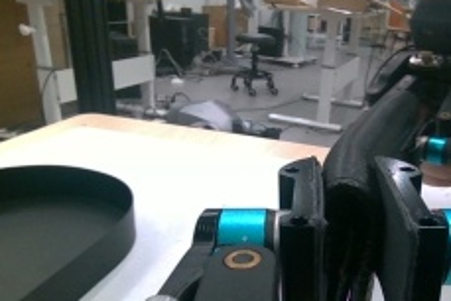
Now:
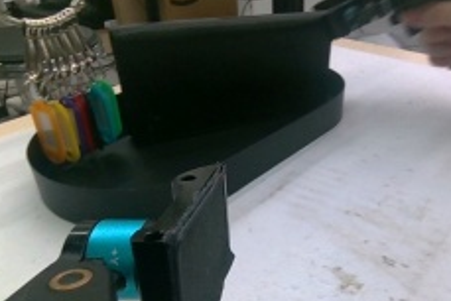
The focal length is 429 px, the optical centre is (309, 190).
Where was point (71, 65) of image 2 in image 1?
out of view
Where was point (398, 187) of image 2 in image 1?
out of view
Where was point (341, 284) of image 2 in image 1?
out of view
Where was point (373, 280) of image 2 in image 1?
out of view
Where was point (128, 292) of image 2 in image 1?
on the gripper
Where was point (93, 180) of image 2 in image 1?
out of view
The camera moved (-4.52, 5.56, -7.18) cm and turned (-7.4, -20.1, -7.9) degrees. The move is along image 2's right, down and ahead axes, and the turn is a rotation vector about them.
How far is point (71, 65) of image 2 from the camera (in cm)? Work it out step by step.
Match in image 1: out of view, so can't triangulate
Depth ≈ 29.0 cm
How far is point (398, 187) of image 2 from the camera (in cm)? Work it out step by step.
Match in image 1: out of view, so can't triangulate
Depth ≈ 32.1 cm
